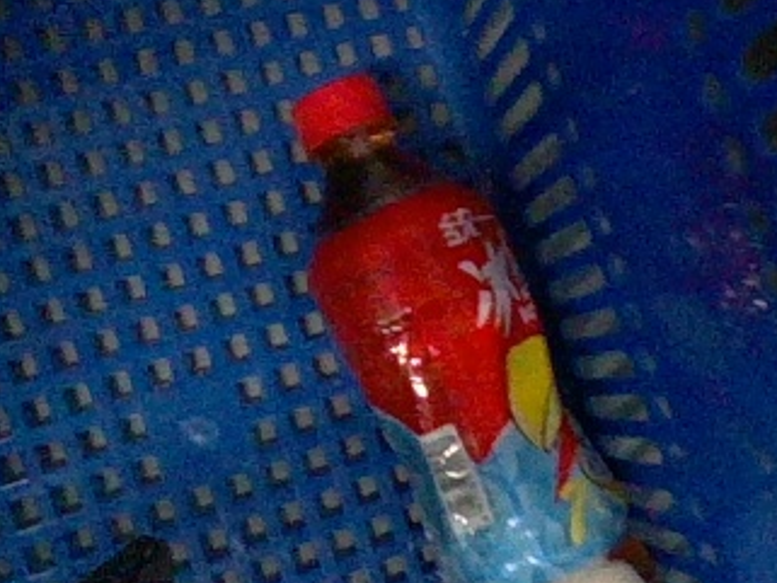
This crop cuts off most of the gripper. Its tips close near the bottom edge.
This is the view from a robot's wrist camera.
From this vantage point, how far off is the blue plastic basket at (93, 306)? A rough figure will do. About 33 cm
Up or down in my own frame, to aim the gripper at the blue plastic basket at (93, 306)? Down
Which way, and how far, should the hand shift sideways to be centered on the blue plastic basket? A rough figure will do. 14 cm to the left
